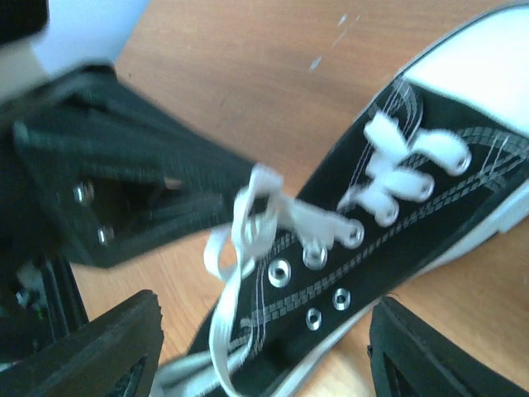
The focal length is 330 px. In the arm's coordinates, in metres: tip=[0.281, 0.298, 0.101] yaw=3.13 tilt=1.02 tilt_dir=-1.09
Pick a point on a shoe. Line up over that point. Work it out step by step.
Shoe: at (425, 178)
Going straight down, the gripper lands at: (358, 321)
Offset right in the picture ≈ 0.040 m
Offset up in the picture ≈ 0.050 m
Picture right, in the arm's axes = (cos(yaw), sin(yaw)) = (cos(3.13), sin(3.13)) = (-1.000, 0.012)
Picture up, in the arm's axes = (-sin(yaw), cos(yaw)) = (-0.012, -1.000)
Move = offset right × picture right + offset up × picture up = 0.040 × (-1.000, 0.012) + 0.050 × (-0.012, -1.000) = (-0.041, -0.050) m
Target = tip + move = (0.281, 0.298) + (-0.041, -0.050) = (0.240, 0.248) m
Length of the move = √((-0.041)² + (-0.050)²) = 0.065 m
Lined up to begin with (within 0.02 m)? 0.065 ≥ 0.02, so no
